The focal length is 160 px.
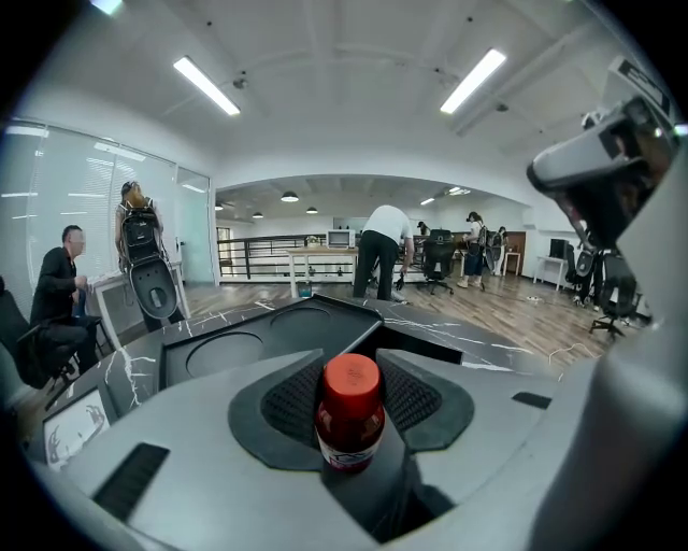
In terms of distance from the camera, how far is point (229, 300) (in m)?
2.258

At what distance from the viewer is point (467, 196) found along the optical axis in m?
4.631

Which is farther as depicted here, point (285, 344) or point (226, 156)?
point (226, 156)

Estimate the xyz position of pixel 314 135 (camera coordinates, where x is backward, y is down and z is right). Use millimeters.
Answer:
(-2570, -2711, -669)

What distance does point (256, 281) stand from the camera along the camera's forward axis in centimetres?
323.2

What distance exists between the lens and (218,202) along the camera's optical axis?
4.199m

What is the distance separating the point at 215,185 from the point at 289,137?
6.149 ft

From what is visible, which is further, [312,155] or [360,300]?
[312,155]

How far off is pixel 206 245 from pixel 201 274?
0.660 meters

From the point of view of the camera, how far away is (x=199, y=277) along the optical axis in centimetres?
280.1

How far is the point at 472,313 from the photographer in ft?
5.959

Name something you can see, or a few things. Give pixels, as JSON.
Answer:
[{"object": "small red-capped bottle", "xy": [349, 414]}]

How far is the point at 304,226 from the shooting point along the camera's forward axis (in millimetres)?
4783

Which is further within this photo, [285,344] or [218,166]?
[218,166]

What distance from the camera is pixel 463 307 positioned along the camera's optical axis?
203.7 cm

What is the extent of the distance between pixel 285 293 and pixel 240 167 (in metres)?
2.804

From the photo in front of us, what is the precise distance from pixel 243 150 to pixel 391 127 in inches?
121.72

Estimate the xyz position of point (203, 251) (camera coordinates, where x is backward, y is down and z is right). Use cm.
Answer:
(-271.4, -46.6, -303.0)
